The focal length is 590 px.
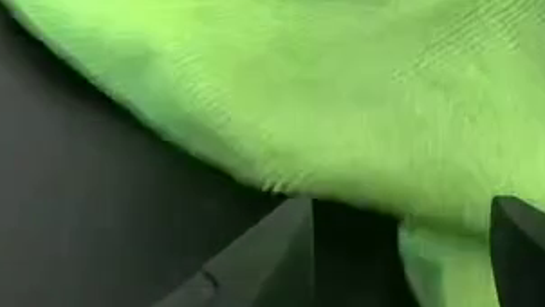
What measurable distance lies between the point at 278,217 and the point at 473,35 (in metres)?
0.07

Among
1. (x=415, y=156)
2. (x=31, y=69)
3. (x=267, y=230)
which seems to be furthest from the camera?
(x=31, y=69)

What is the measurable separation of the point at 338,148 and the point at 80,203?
58mm

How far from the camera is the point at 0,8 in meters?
0.17

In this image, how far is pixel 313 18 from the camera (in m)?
0.15

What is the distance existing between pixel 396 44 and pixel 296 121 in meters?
0.03

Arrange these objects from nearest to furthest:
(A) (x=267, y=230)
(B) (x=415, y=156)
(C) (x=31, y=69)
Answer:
1. (A) (x=267, y=230)
2. (B) (x=415, y=156)
3. (C) (x=31, y=69)

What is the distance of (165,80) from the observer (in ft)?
0.47

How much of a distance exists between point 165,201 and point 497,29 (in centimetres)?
8.8

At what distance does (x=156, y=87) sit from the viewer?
0.14m

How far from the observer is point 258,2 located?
0.15 meters

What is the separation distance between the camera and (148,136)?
0.492 feet

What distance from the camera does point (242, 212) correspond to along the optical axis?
0.14m

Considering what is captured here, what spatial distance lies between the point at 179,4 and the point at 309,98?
46 mm

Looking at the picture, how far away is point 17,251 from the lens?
127 millimetres

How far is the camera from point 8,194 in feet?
0.44

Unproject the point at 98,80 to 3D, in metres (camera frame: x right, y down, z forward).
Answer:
(-0.042, -0.018, 0.150)

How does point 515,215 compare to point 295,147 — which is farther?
point 295,147

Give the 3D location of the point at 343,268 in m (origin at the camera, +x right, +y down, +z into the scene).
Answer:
(0.016, 0.025, 0.130)

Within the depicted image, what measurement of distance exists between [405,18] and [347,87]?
0.080ft

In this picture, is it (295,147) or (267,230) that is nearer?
(267,230)

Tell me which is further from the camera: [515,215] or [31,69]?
[31,69]

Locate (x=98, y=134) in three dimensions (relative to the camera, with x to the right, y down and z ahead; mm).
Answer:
(-42, -5, 149)
